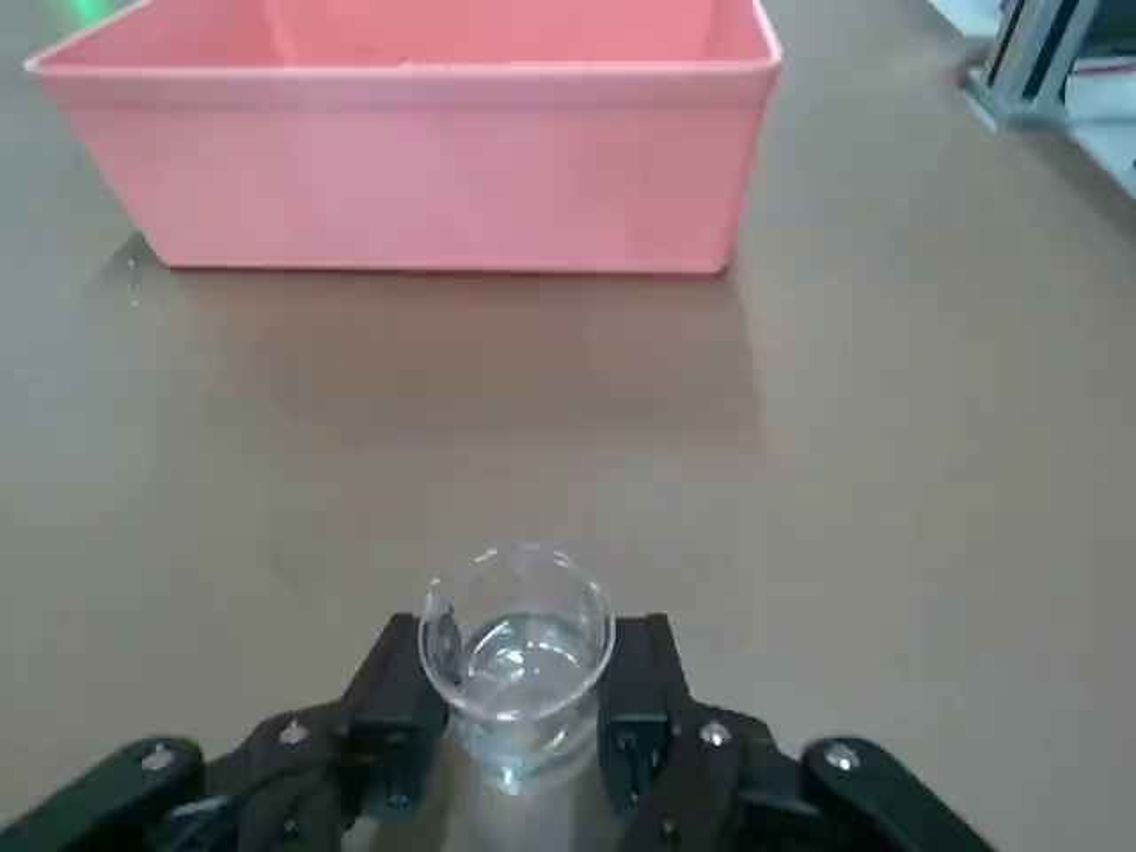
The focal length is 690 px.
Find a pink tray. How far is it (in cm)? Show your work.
Location: (348, 134)
Edge pixels: (78, 136), (755, 136)
Apparent size = 755 - 78 = 677 px
True size ≈ 29.9 cm
Distance = focal length * true size / apparent size = 690 * 29.9 / 677 = 30.5 cm
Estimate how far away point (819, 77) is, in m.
0.533
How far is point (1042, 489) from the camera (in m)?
0.246
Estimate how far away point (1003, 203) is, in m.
0.389
